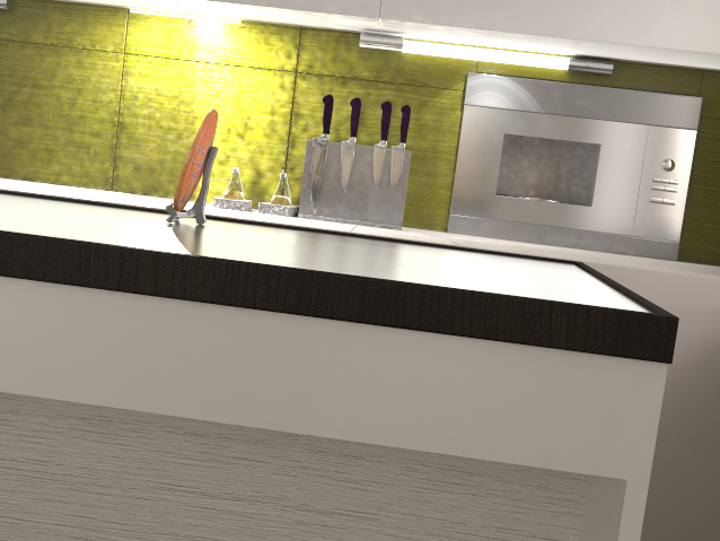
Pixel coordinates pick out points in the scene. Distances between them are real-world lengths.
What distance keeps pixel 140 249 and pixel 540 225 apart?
1.93 m

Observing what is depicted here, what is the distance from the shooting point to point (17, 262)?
46.4 inches

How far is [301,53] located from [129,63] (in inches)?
20.5

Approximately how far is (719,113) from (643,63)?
0.84ft

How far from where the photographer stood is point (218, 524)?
4.65 ft

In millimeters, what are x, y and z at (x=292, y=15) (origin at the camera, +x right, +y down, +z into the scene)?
(-182, -689, 2700)

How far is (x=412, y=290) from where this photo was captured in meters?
1.16

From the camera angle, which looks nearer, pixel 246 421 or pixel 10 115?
pixel 246 421

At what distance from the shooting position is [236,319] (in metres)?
1.18

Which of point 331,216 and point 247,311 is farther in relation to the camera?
point 331,216

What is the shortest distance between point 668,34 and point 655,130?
0.40m

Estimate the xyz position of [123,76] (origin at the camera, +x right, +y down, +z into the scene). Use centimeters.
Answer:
(-71, -58, 297)

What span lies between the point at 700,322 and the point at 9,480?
1.72 metres

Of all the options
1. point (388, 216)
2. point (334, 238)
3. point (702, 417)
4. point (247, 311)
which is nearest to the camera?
point (247, 311)

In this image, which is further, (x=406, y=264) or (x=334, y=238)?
(x=334, y=238)

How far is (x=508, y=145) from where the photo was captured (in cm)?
292

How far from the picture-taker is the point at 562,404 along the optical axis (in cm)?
117

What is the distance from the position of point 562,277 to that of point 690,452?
122cm

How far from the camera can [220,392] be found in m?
1.19

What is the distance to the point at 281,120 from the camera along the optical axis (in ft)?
9.70

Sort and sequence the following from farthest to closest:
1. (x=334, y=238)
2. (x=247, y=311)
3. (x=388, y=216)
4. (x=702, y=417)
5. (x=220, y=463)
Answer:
(x=388, y=216)
(x=702, y=417)
(x=334, y=238)
(x=220, y=463)
(x=247, y=311)

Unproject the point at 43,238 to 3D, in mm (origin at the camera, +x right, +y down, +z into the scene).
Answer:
(-376, -38, 1173)

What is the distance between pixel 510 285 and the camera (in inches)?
51.7
